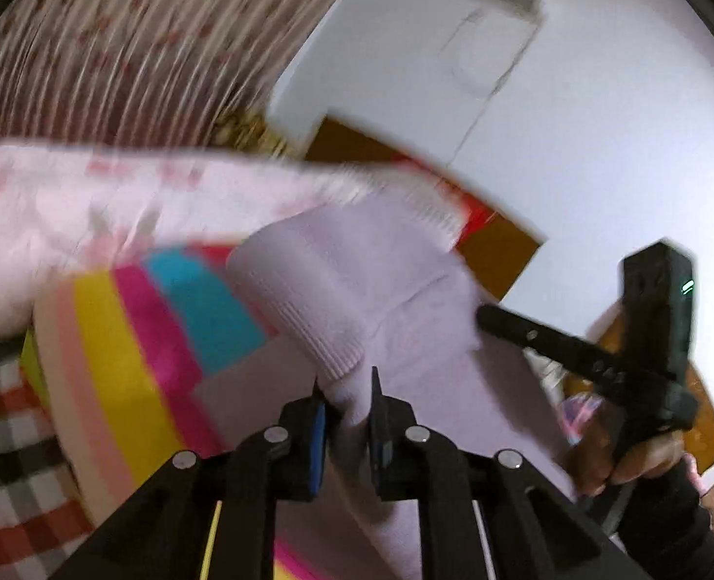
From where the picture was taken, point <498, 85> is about 1.26 m away.
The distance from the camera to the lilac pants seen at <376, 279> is 0.16 m.
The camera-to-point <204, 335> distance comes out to 0.22 m.
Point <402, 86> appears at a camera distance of 1.49 m.
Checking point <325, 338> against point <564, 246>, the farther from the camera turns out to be point <564, 246>.
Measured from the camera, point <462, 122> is 1.40 m away.
